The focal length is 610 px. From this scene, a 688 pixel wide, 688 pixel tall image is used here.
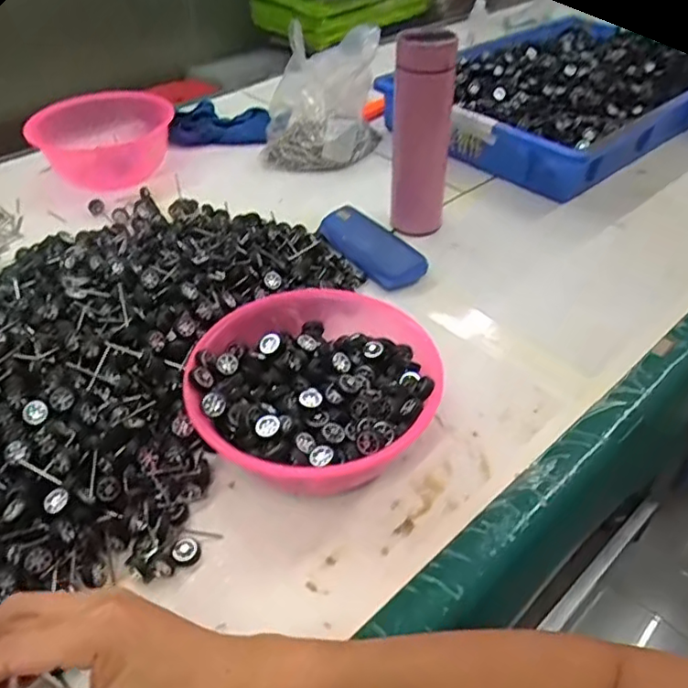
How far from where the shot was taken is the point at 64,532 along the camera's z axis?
1.349ft

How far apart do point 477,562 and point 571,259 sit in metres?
0.594

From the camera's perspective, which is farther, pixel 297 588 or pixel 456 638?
pixel 297 588

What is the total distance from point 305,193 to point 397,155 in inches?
6.94

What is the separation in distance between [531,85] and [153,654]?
1.086 m

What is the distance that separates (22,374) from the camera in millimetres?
474

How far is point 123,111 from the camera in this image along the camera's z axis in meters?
0.866

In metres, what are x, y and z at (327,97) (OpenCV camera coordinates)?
(-0.025, -0.361, 0.894)

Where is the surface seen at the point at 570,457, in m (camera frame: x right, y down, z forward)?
(0.186, 0.094, 0.502)

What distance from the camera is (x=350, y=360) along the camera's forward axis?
1.623 ft

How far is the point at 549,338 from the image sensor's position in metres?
1.079

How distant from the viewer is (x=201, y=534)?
0.449 meters

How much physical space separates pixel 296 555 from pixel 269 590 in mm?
31

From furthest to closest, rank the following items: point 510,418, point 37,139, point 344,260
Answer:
point 37,139
point 344,260
point 510,418

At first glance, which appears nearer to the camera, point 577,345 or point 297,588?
point 297,588

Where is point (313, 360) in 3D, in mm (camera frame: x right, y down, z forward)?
(-25, 14, 500)

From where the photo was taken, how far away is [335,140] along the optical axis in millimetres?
877

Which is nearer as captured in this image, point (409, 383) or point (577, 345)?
point (409, 383)

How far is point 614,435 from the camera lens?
1.716 ft

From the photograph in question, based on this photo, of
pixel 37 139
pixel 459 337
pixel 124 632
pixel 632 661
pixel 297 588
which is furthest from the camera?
pixel 37 139

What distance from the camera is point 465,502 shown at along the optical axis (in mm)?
469

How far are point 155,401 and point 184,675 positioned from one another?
238 millimetres

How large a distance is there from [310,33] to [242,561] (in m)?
2.331
